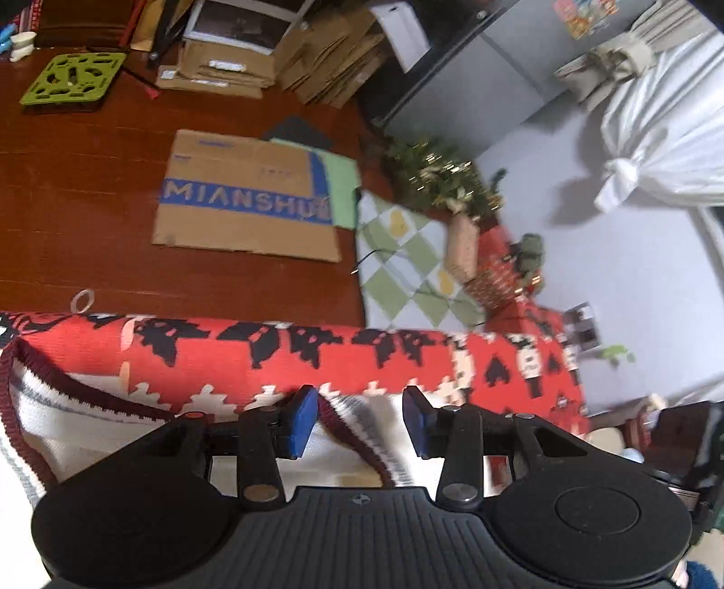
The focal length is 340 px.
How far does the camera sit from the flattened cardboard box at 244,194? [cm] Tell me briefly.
Approximately 77.7 centimetres.
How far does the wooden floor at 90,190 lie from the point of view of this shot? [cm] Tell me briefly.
Looks like 54.9 centimetres.
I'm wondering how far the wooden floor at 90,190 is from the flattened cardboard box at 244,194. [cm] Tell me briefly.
roughly 40.3 centimetres
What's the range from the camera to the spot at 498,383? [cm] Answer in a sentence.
Its depth is about 27.7 centimetres.
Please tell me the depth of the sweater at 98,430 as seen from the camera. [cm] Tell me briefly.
Depth: 11.1 centimetres.
